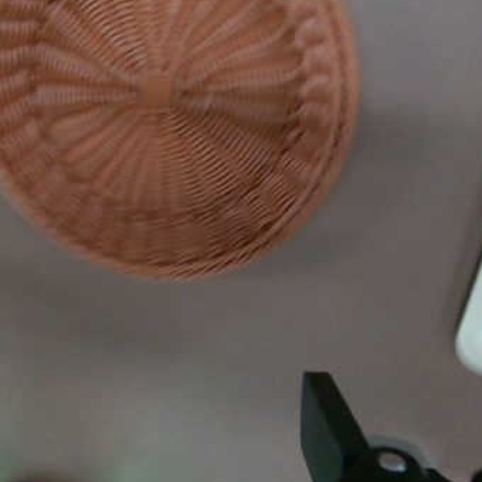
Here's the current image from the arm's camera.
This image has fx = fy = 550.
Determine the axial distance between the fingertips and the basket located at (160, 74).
300 millimeters
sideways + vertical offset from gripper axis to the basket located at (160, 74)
6 millimeters to the left, 106 millimeters up
